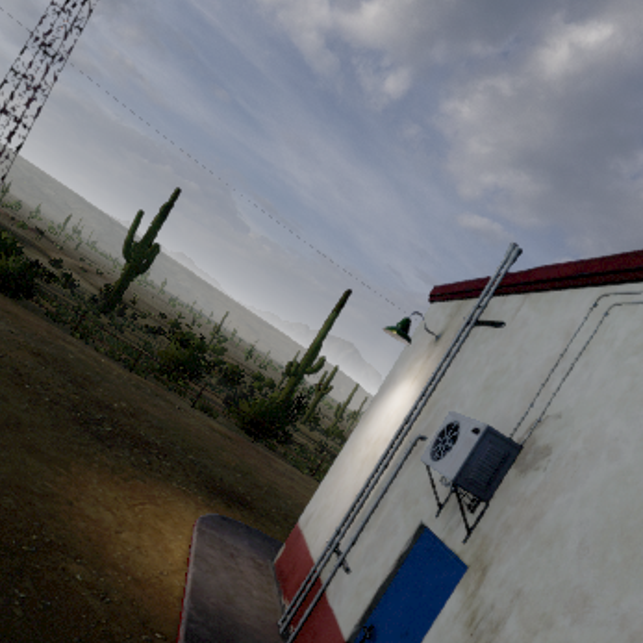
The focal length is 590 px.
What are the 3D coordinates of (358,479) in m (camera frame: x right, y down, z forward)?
(0.50, 2.16, 7.75)

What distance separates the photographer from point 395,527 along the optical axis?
5.97 m

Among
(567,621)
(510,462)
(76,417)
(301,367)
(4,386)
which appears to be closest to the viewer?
(567,621)

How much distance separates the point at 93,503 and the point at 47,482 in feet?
2.03

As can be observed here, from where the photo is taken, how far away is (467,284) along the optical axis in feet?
26.8

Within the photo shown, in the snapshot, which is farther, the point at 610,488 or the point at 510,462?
the point at 510,462

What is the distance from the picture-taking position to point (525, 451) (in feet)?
15.7

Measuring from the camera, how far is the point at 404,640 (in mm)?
4731

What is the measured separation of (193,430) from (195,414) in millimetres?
3933

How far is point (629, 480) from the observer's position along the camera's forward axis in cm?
362

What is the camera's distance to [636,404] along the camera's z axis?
399 cm

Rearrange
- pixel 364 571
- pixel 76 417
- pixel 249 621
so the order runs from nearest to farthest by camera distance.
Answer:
pixel 364 571 → pixel 249 621 → pixel 76 417

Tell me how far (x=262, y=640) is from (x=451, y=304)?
5090 millimetres

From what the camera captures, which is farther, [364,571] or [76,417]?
[76,417]

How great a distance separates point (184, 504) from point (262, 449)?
12219mm

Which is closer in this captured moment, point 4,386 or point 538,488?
point 538,488

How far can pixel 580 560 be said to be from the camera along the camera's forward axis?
11.6 ft

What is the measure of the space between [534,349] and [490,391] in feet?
1.99

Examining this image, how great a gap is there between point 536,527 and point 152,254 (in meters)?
37.9

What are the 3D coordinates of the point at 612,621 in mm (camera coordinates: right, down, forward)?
(1584, 1646, 3070)

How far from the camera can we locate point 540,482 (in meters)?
4.36

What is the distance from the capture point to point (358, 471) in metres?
7.91

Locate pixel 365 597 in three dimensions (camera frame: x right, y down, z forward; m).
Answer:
(0.45, 2.79, 5.62)
